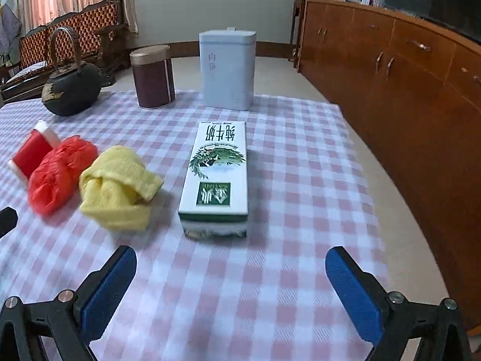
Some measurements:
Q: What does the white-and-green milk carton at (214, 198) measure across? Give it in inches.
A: Approximately 2.0 inches
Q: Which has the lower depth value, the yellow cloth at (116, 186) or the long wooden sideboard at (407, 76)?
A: The yellow cloth
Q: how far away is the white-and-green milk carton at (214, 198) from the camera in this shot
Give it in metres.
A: Approximately 0.173 metres
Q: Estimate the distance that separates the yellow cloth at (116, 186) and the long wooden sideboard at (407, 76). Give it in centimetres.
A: Approximately 109.9 centimetres
